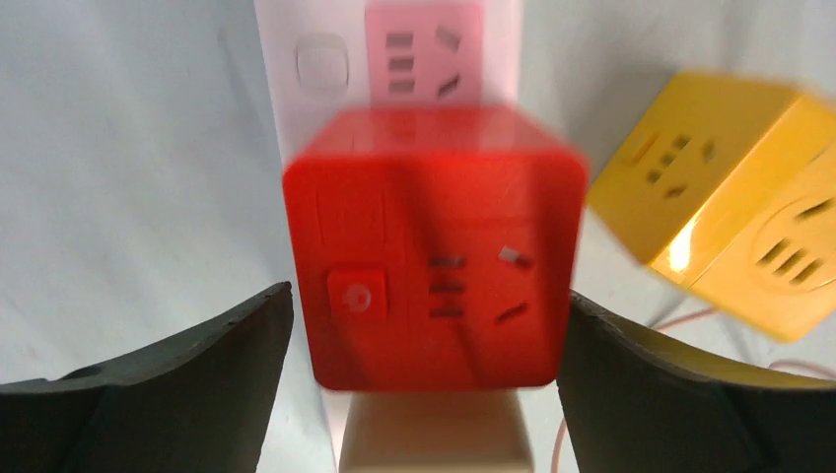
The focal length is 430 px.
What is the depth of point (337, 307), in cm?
9.3
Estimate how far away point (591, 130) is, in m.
0.16
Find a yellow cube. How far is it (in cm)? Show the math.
Pixel: (712, 192)
Edges: (689, 290), (802, 90)
Size in the image = √((802 - 689)² + (290 - 90)²) = 230 px
Actual size ≈ 5.7 cm
Distance = focal length × actual size / size in the image = 430 × 5.7 / 230 = 10.7 cm
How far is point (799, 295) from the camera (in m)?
0.12
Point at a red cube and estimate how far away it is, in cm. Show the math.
Pixel: (434, 194)
Edges: (294, 252), (575, 246)
Size in the image = √((575 - 294)² + (252 - 246)²) = 281 px
Actual size ≈ 5.8 cm
Distance = focal length × actual size / size in the image = 430 × 5.8 / 281 = 8.9 cm
